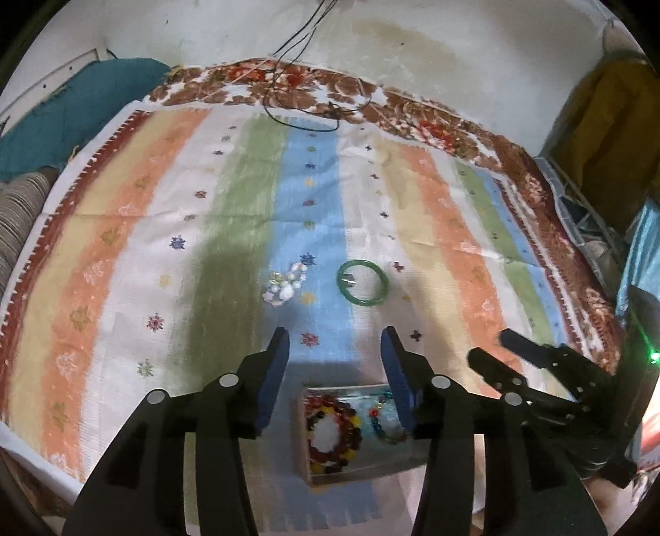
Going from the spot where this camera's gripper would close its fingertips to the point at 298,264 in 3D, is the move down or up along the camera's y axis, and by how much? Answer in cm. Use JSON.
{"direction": "up", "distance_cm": 4.6}

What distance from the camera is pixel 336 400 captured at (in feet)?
0.84

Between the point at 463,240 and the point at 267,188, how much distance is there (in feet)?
1.31

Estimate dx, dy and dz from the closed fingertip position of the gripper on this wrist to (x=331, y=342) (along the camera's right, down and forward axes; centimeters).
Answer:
(-0.4, 5.0, 16.8)

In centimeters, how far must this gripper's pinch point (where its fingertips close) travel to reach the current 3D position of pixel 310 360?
16.5

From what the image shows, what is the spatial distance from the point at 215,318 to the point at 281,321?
0.260 feet

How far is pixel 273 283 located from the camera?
0.32m

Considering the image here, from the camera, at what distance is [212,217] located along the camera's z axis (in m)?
0.35

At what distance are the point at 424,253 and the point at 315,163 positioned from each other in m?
0.28

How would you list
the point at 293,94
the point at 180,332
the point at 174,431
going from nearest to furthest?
1. the point at 174,431
2. the point at 180,332
3. the point at 293,94

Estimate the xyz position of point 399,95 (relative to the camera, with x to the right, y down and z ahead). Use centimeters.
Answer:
(23.5, -64.3, 74.1)

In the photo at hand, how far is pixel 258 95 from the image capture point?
1.954 feet

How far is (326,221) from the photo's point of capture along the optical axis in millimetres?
400

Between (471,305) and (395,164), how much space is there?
1.232 ft

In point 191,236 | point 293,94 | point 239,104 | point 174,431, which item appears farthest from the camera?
point 293,94

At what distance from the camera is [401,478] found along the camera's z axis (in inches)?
8.23

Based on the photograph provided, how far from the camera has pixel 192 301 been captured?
270 mm

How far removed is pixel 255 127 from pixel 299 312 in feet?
1.51

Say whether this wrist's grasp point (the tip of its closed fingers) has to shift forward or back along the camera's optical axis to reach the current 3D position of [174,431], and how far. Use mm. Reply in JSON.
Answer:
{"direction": "back", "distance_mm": 80}

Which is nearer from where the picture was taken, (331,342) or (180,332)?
(180,332)

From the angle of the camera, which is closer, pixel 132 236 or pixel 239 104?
pixel 132 236

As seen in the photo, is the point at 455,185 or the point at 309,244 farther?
the point at 455,185

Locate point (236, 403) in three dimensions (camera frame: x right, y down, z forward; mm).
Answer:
(-29, 39, 64)

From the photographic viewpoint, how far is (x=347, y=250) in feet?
1.25

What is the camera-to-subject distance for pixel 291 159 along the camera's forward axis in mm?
472

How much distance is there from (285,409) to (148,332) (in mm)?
179

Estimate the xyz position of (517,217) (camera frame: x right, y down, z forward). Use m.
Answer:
(0.613, -0.182, 0.676)
